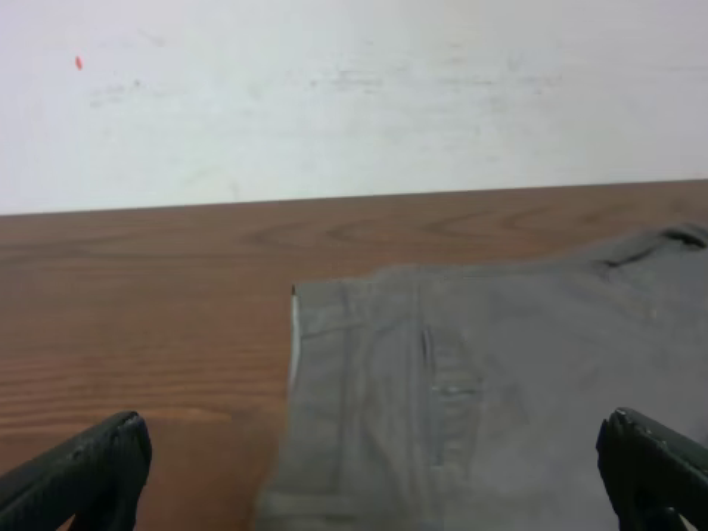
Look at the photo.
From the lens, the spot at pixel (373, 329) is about 39 centimetres away.
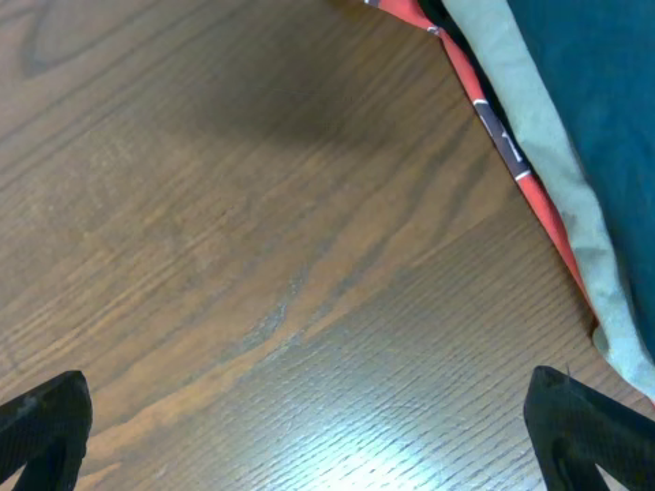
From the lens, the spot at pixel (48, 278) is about 28 centimetres away.
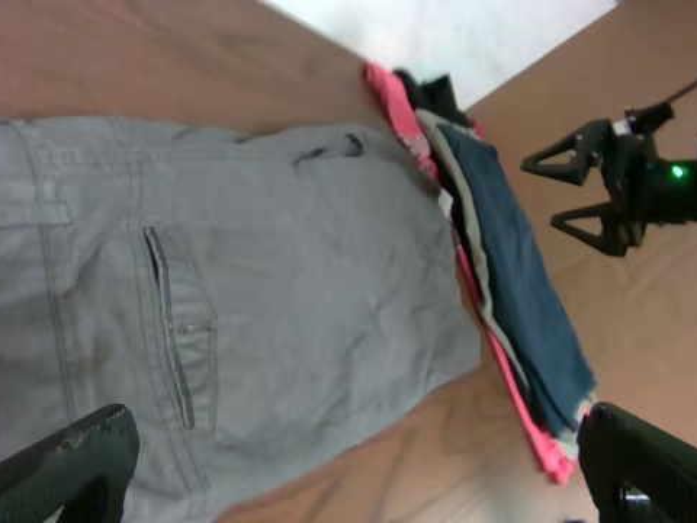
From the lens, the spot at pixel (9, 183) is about 24 centimetres away.
